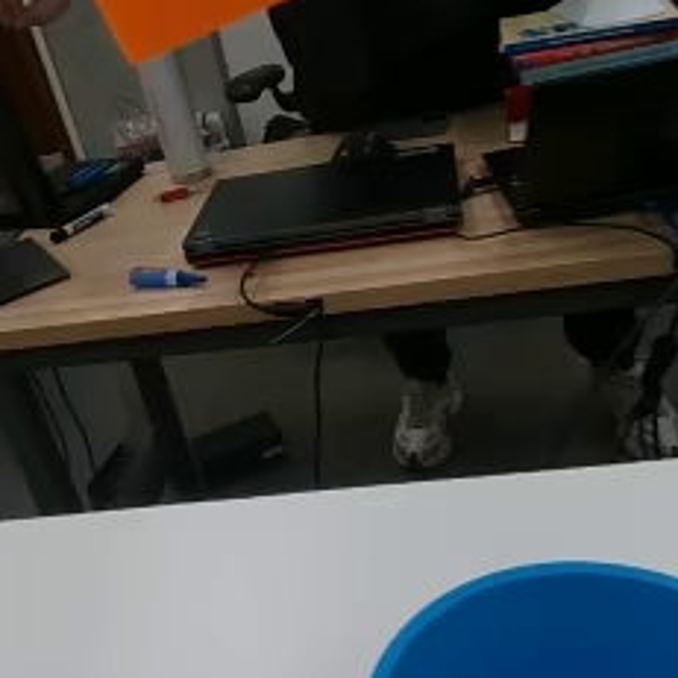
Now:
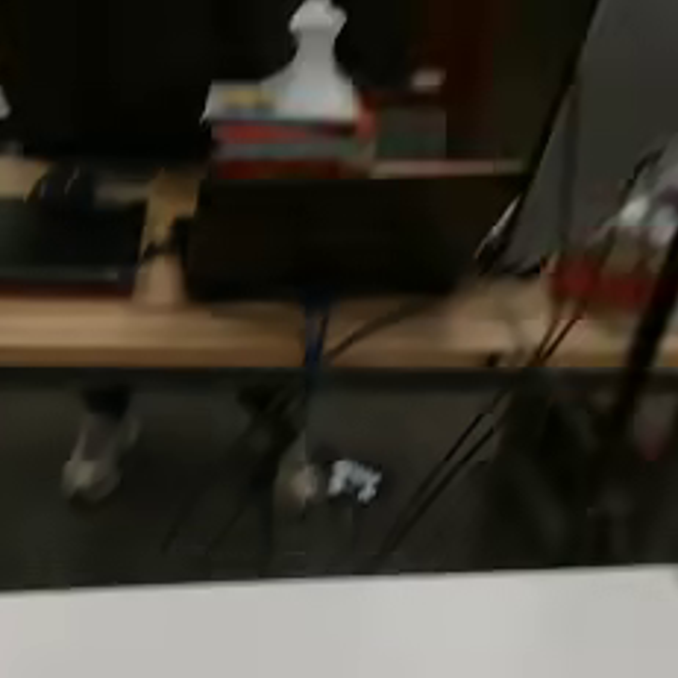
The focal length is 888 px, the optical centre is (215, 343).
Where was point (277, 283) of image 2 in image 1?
[625, 189]
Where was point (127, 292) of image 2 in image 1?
[455, 227]
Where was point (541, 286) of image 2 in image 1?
out of view
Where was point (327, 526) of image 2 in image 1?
out of view
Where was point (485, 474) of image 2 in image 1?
out of view
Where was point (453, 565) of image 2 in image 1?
out of view
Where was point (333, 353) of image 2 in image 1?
out of view
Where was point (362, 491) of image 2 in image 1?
out of view
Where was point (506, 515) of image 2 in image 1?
out of view
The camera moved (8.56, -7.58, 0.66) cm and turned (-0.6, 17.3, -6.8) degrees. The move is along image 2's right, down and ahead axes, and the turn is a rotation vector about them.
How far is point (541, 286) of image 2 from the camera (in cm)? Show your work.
Match in image 1: out of view, so can't triangulate
Depth ≈ 124.2 cm
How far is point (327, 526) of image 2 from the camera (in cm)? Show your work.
Match in image 1: out of view, so can't triangulate
Depth ≈ 198.2 cm
